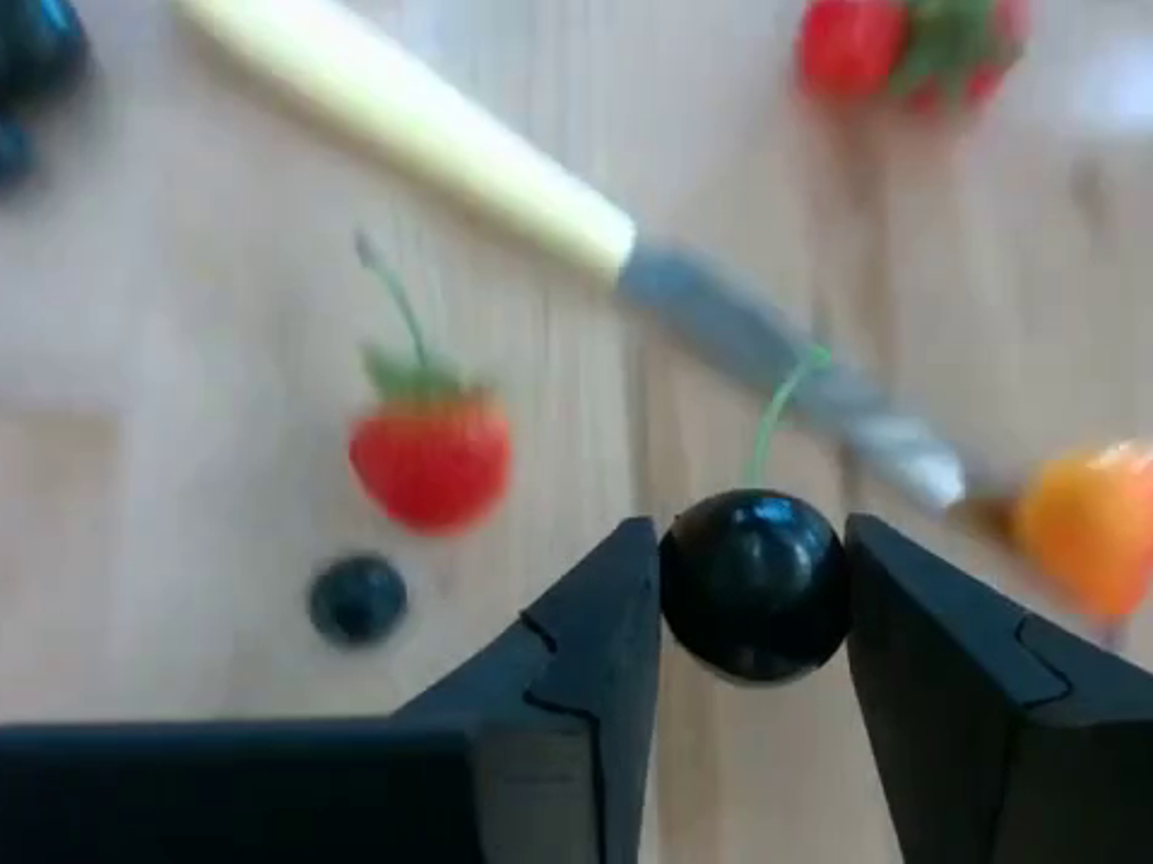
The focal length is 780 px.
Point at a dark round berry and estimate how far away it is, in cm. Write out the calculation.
Position in the image: (752, 581)
Opposite edges: (754, 487), (754, 684)
Apparent span = 684 - 487 = 197 px
Physical span ≈ 2.4 cm
Distance = focal length · physical span / apparent span = 780 · 2.4 / 197 = 9.5 cm
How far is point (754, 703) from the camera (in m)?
0.144
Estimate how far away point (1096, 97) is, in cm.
21.6
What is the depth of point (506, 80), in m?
0.170
